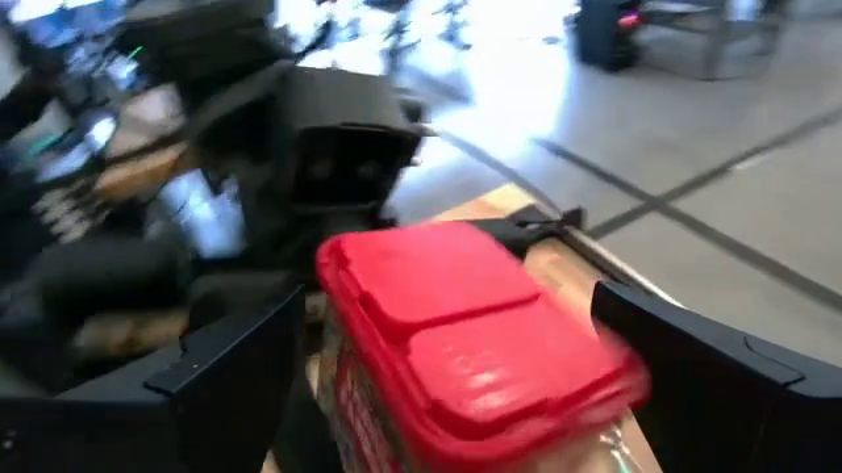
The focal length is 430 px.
gap fingertips the red lid - 3.8 cm
